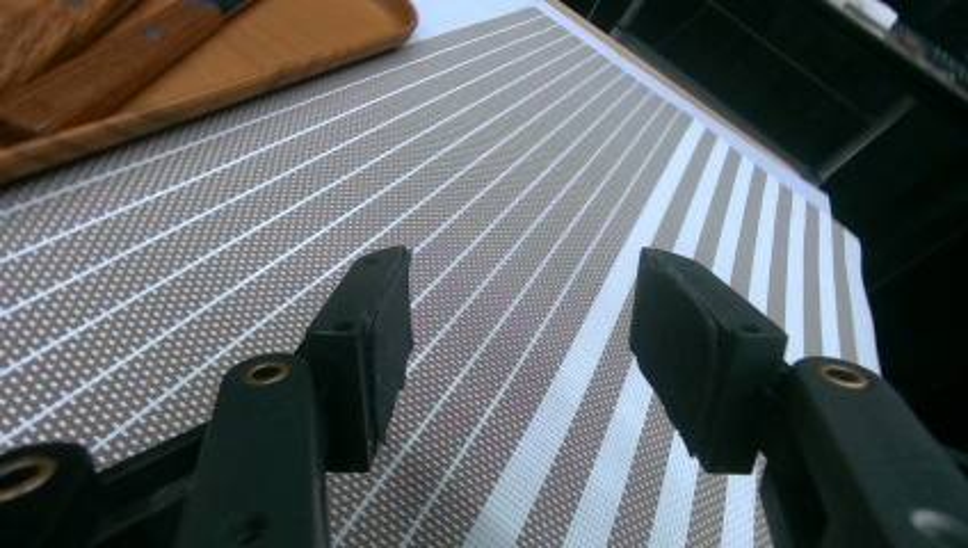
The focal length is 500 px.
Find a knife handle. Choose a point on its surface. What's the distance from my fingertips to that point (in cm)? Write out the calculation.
Where the fingertips would meet: pixel (522, 312), depth ~ 11.2 cm
Knife handle: pixel (90, 85), depth ~ 14.1 cm
Ahead = object depth - fingertip depth = 14.1 - 11.2 = 2.9 cm
Right of the fingertips ~ -12.2 cm
Down from the fingertips ~ -6.3 cm
Total distance = sqrt(ahead**2 + right**2 + down**2) = sqrt(2.9**2 + (-12.2)**2 + (-6.3)**2) = 14.0 cm
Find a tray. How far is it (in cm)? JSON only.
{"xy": [286, 39], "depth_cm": 21.3}
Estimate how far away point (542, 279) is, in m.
0.190
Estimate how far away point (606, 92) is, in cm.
33.1
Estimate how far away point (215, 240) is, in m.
0.142
